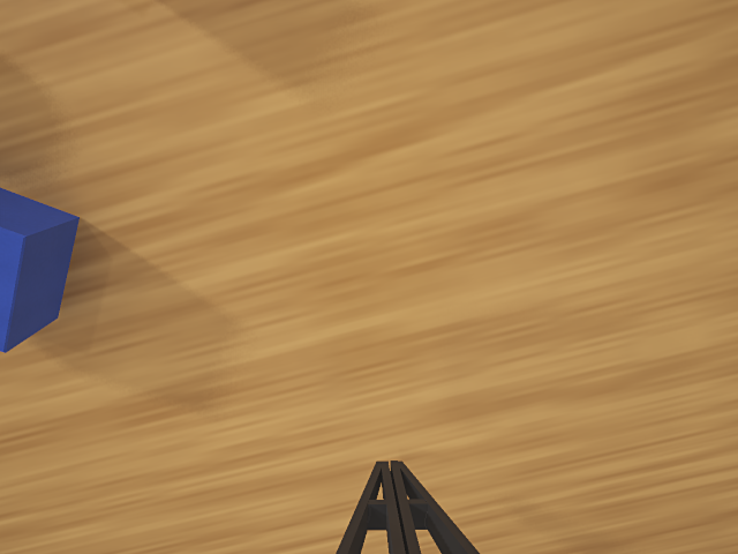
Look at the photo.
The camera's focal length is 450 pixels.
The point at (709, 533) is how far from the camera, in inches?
~7.4 in
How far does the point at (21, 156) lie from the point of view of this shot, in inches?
~5.2 in
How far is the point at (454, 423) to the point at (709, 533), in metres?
~0.125 m
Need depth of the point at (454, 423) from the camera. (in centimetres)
~16.6 cm
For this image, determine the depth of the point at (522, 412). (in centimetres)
~16.5 cm
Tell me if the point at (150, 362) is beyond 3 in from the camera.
yes
